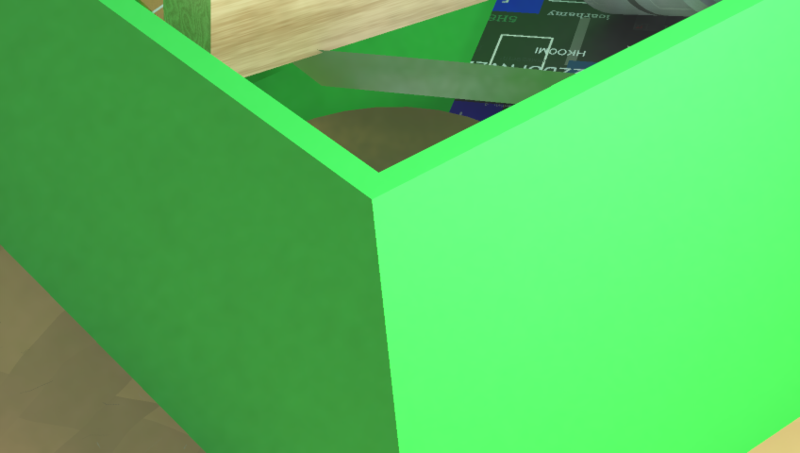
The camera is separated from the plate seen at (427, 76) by 74.8 centimeters.
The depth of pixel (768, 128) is 60.4 centimeters.
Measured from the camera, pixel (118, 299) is 73.7 centimeters away.
